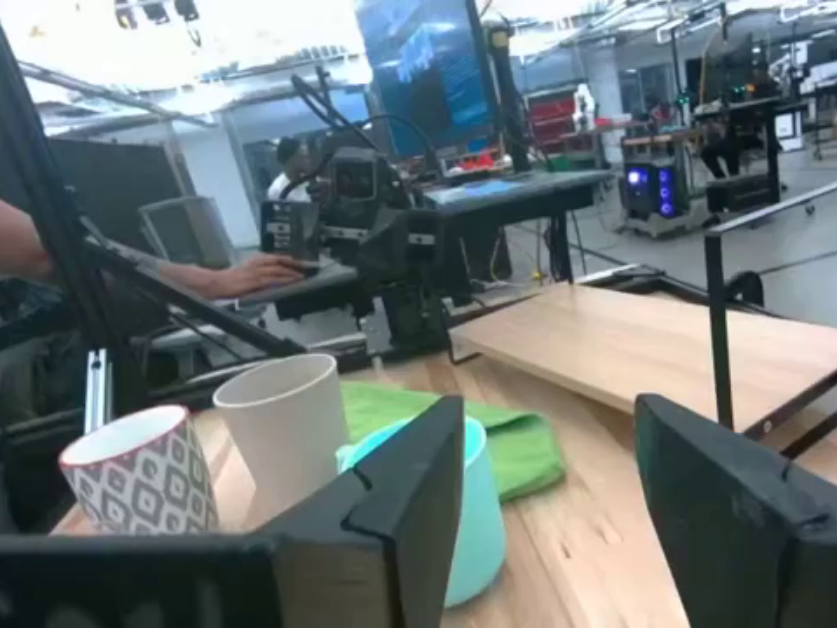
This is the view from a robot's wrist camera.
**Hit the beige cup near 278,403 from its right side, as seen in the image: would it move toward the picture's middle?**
no

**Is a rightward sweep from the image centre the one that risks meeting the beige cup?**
no

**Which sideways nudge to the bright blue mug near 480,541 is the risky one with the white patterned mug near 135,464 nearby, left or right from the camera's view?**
left

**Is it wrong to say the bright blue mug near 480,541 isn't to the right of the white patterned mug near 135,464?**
yes

